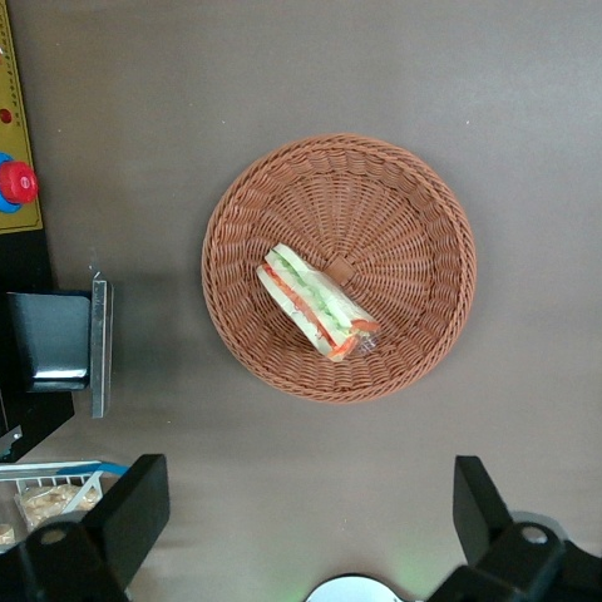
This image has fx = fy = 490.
The sandwich is the target; the vertical direction the basket near column 405, row 213 needs to travel in the image is down.
To reach the horizontal middle of the picture, the basket near column 405, row 213 must slide left.
